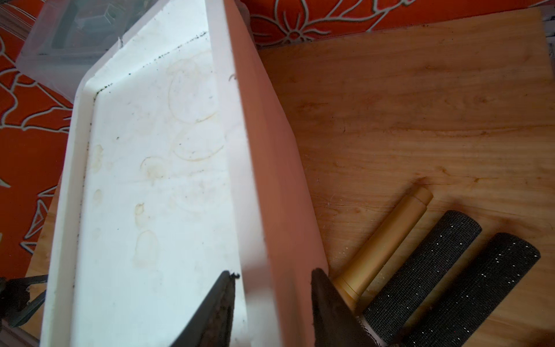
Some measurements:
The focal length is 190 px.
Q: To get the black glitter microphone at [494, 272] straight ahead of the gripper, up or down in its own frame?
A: down
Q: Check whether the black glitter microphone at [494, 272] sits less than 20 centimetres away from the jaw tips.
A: nope
